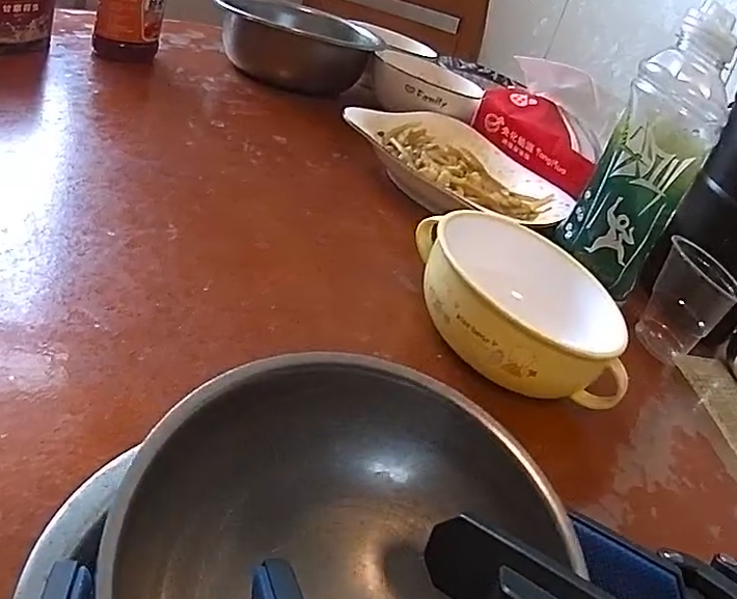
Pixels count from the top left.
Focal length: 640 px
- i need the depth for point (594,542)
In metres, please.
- 0.153 m
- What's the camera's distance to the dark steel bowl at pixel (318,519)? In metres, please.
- 0.152 m
